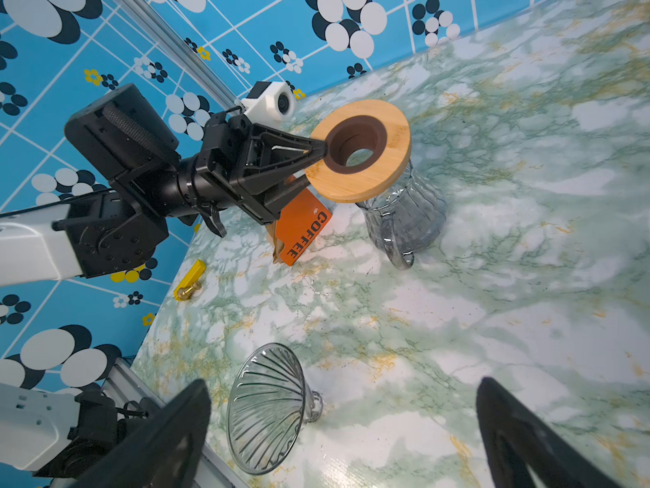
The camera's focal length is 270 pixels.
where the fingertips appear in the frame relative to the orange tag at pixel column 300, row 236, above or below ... Below.
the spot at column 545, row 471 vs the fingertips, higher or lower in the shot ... Lower.
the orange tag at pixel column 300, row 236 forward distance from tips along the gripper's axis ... 33.8 cm.
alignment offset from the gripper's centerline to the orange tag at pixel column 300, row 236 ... Left: 6.2 cm, then down: 11.2 cm.
